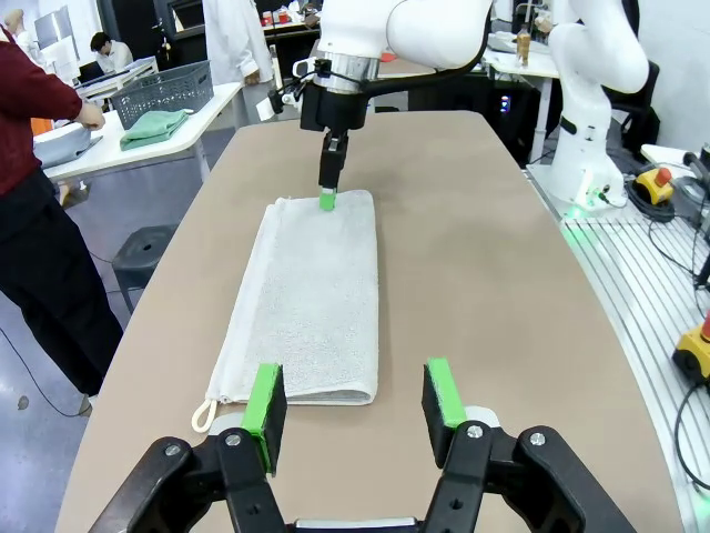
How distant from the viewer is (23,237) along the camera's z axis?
685 mm

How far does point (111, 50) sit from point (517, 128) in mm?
3535

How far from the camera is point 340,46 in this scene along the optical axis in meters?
0.456

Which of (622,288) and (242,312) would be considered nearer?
(242,312)

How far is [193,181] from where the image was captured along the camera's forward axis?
105.92 inches

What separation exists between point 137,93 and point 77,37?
3.788 meters

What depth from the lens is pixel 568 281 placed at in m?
0.460

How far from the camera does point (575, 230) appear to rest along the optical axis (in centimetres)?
75.4

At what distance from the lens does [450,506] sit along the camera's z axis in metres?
0.078

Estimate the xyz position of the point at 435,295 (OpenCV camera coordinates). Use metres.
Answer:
(0.095, 0.027, 0.463)

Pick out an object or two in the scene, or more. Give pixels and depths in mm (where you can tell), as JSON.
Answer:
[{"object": "dark grey mesh basket", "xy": [166, 90]}, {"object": "folded green cloth", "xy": [155, 127], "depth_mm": 940}]

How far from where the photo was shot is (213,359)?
0.416 metres

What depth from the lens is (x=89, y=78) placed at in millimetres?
3109

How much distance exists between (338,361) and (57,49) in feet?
13.745

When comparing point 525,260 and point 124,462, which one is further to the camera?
point 525,260

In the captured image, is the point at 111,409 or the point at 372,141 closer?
the point at 111,409

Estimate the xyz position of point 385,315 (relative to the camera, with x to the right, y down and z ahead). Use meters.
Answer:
(0.035, 0.048, 0.446)

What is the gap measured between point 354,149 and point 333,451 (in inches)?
23.47
